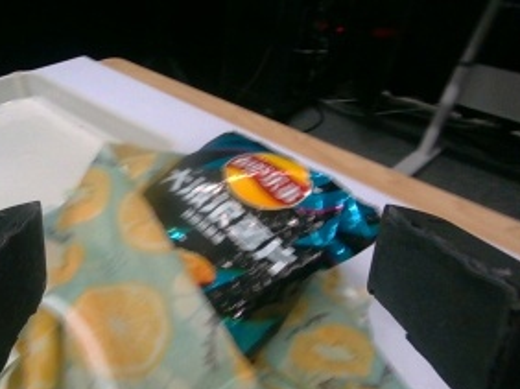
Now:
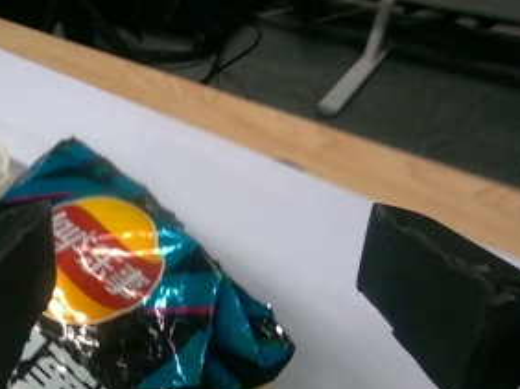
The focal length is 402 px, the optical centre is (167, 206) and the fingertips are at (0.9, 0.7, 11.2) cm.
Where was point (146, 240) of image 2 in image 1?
[302, 173]
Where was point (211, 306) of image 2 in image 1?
[339, 208]
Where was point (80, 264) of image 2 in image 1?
[261, 181]
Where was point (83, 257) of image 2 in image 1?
[264, 177]
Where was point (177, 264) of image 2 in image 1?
[320, 187]
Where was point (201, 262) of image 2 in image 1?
[334, 187]
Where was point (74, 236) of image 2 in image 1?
[257, 168]
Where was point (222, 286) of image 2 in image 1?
[347, 200]
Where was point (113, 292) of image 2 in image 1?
[280, 196]
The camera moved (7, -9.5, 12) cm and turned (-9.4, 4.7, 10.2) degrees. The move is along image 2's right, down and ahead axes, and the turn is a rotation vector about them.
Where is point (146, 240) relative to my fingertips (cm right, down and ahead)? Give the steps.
Match in image 1: (302, 173)
Lens distortion: small
Corrected for the turn = (302, 173) rotated by (9.4, -4.7, -10.2) degrees = (256, 86)
Shift in y = 86 - 240 = -154 px
Pixels from centre = 86 - 206 = -120 px
Depth = (focal length · move down - pixels from centre · move ahead) / shift = (402 · (-9.5) - (-120) · 12) / (-154) = (-3819 - (-1440)) / (-154) = -2379 / (-154) = 15.4 cm
Right of the camera = (x - centre x) · depth / focal length = (146 - 167) · 15.4 / 402 = -0.8 cm
Down from the camera = (y - centre y) · depth / focal length = (240 - 206) · 15.4 / 402 = 1.3 cm
From the fingertips = (right, down, depth) - fingertips = (-0.8, 1.3, 15.4) - (0.9, 0.7, 11.2) = (-1.7, 0.6, 4.2) cm
Would the fingertips close on that exact spot? no
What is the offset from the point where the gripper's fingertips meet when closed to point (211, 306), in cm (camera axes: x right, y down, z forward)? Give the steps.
Match in image 1: (339, 208)
Lens distortion: small
Corrected for the turn = (339, 208) rotated by (9.4, -4.7, -10.2) degrees = (296, 115)
Shift in y = 115 - 306 = -191 px
Pixels from centre = 115 - 206 = -91 px
Depth = (focal length · move down - pixels from centre · move ahead) / shift = (402 · (-9.5) - (-91) · 12) / (-191) = (-3819 - (-1092)) / (-191) = -2727 / (-191) = 14.3 cm
Right of the camera = (x - centre x) · depth / focal length = (211 - 167) · 14.3 / 402 = 1.6 cm
Down from the camera = (y - centre y) · depth / focal length = (306 - 206) · 14.3 / 402 = 3.6 cm
From the fingertips = (right, down, depth) - fingertips = (1.6, 3.6, 14.3) - (0.9, 0.7, 11.2) = (0.7, 2.9, 3.1) cm
Would the fingertips close on that exact spot? no
